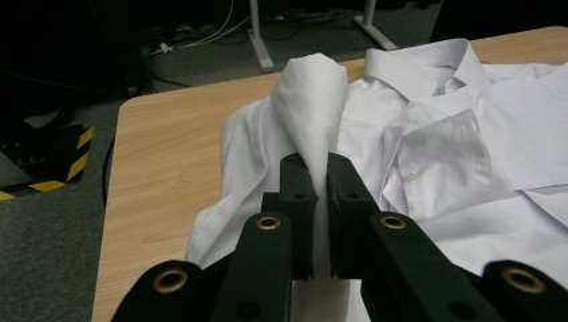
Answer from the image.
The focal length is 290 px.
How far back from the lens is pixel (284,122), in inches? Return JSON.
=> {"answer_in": 4.8}
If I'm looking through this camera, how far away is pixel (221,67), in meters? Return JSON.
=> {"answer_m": 1.609}
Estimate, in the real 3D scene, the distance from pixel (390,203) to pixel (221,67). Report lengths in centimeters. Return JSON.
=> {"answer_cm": 152.0}
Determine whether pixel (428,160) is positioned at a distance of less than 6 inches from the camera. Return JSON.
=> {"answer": false}
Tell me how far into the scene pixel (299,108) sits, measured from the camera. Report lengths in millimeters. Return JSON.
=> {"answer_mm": 114}
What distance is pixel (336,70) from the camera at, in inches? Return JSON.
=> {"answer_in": 4.8}
